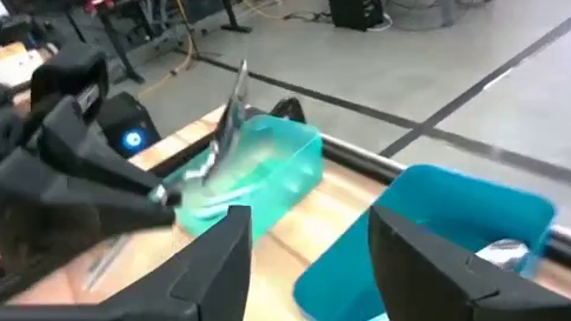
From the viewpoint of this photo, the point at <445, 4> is 291.9 centimetres away.
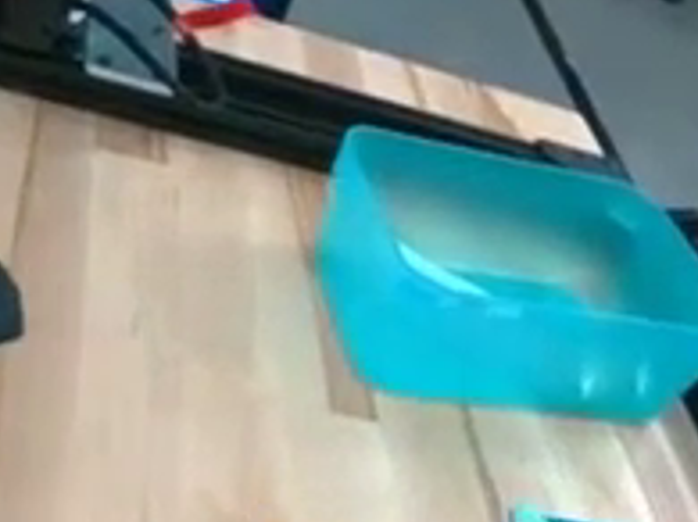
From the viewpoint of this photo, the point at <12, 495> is 39.4 centimetres away.
